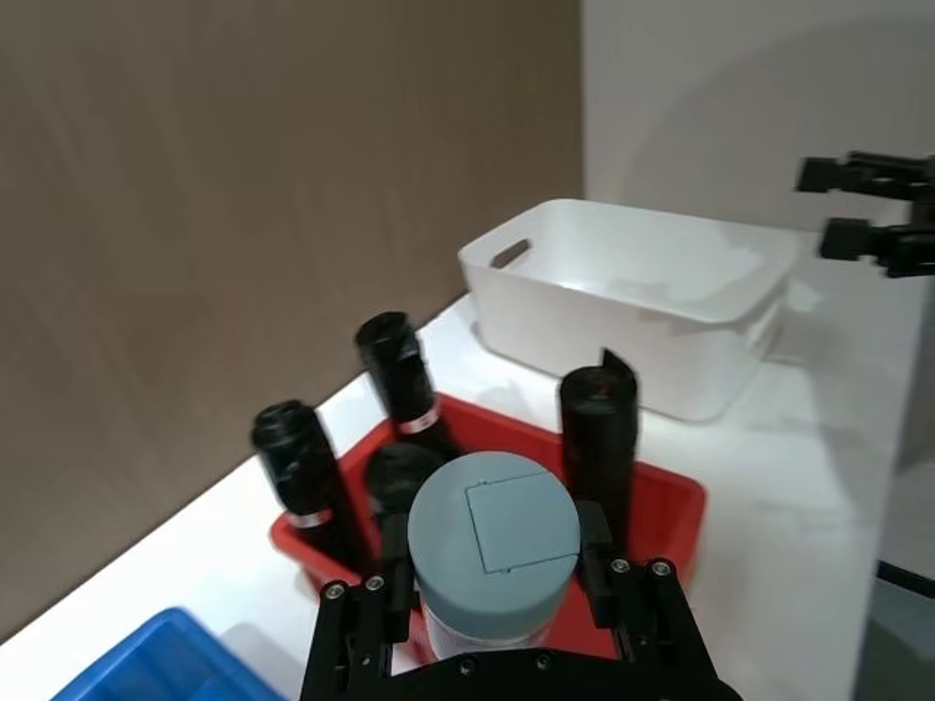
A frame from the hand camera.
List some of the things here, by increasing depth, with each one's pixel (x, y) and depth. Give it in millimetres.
black bottle: [395, 472]; 278 mm
black bottle: [599, 405]; 306 mm
black bottle: [292, 446]; 331 mm
blue plastic bin: [170, 656]; 341 mm
red plastic bin: [666, 508]; 388 mm
black bottle: [387, 345]; 388 mm
white plastic bin: [691, 304]; 675 mm

